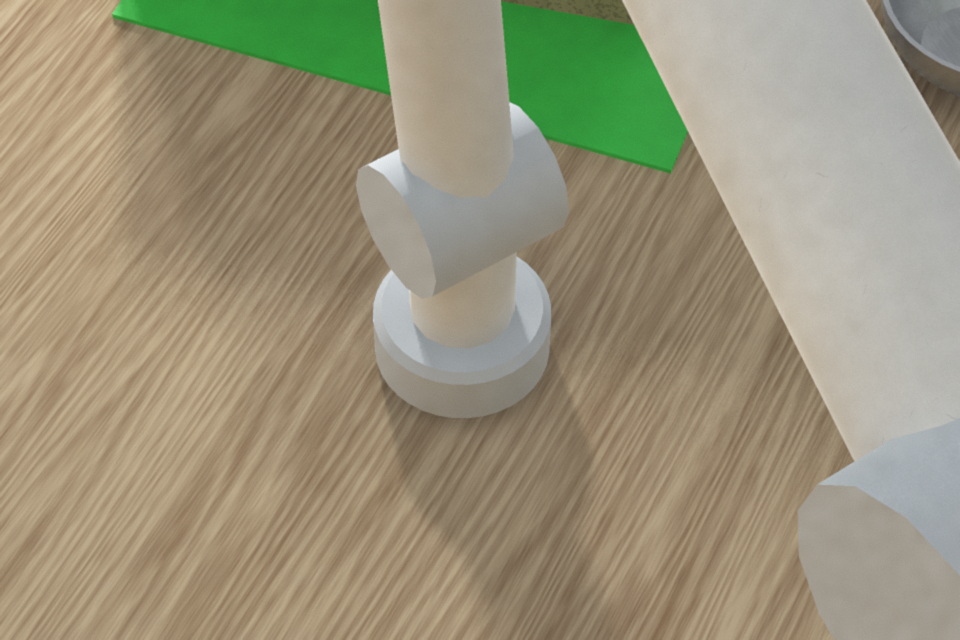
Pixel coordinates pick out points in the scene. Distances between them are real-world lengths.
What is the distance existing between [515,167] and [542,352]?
0.378 ft

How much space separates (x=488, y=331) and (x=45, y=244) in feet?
0.773

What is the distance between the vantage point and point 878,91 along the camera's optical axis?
41.9 centimetres

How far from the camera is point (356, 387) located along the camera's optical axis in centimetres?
93.3

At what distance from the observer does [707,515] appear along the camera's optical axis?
893 millimetres

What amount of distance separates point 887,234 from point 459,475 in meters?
0.520

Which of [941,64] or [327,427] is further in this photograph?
[941,64]

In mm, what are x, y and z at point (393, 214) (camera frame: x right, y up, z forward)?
(-36, 44, 836)

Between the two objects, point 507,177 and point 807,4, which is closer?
point 807,4

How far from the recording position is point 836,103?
416 mm

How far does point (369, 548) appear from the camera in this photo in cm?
88.2

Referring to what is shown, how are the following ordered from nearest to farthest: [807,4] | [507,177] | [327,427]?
[807,4] < [507,177] < [327,427]

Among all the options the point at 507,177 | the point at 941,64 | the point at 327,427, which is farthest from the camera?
the point at 941,64

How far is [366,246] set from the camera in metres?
0.983

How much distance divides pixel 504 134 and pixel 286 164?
8.88 inches

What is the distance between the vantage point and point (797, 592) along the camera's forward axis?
0.871 meters

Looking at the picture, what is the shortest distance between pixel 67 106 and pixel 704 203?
331 mm

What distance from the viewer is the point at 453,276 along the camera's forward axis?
83.6 centimetres

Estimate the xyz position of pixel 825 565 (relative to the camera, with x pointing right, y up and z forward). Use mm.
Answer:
(68, -49, 397)

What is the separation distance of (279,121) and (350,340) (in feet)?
0.474

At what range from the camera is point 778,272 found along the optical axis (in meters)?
0.418

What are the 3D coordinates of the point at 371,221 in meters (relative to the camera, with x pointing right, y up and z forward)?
(-0.047, 0.042, 0.865)
